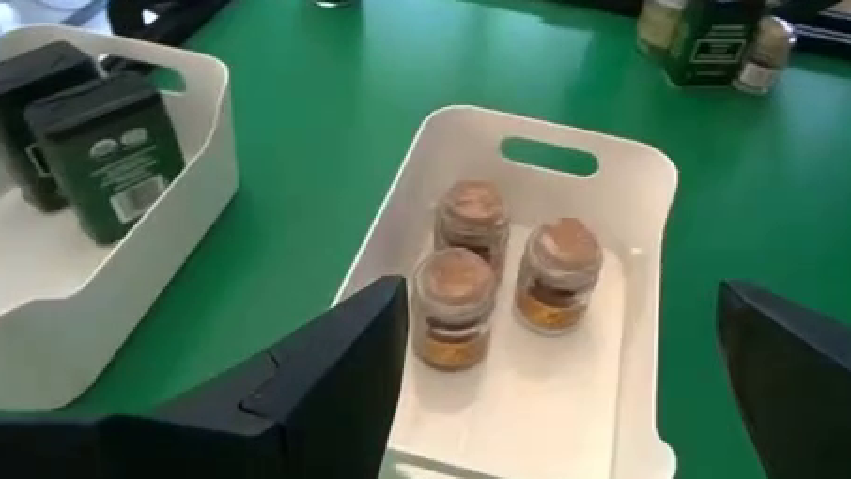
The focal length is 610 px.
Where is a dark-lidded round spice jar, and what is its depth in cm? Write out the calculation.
Location: (564, 254)
Edges: (541, 331), (575, 217)
Span in pixels = √((575 − 541)² + (331 − 217)²) = 119 px
Actual span ≈ 6.4 cm
Depth = focal length × actual span ÷ span in pixels = 610 × 6.4 ÷ 119 = 32.8 cm
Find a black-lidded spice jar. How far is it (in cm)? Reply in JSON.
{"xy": [100, 126], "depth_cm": 30.4}
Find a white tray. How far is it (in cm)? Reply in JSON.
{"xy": [526, 451], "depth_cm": 28.8}
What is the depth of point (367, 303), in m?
0.092
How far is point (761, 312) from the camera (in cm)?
8.9
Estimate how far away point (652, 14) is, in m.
0.537
